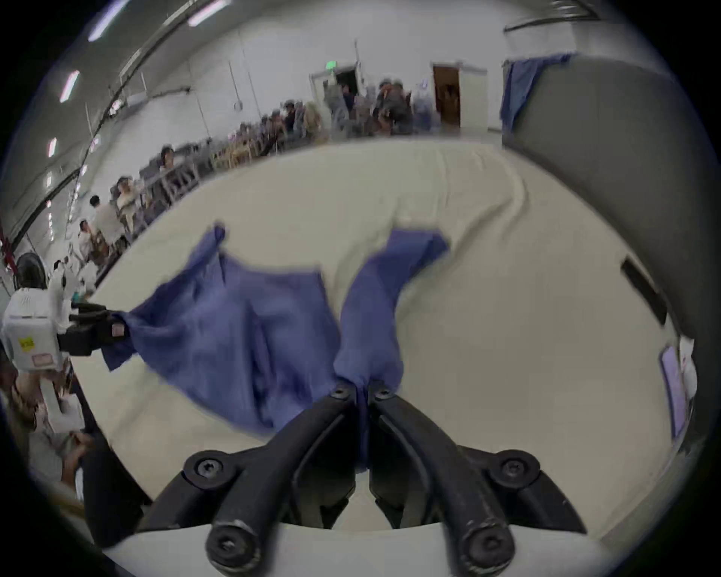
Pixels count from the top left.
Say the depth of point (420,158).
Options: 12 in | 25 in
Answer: 25 in
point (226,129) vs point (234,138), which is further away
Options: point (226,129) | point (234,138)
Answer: point (226,129)
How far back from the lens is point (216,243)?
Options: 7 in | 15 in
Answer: 15 in
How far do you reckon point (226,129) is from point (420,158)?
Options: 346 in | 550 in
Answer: 346 in
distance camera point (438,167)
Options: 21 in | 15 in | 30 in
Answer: 21 in
